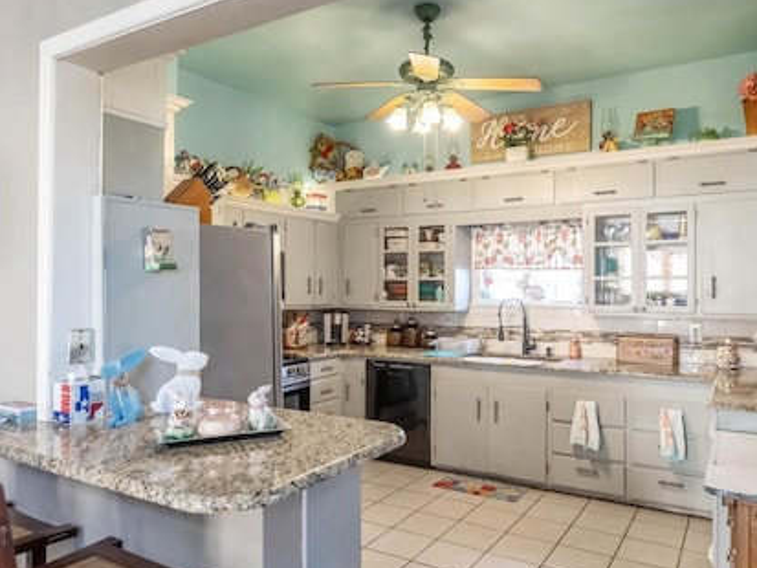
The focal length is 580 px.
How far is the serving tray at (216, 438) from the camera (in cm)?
157.6
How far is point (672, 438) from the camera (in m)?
3.586
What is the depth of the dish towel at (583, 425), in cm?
388.7
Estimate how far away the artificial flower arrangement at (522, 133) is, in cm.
467.6
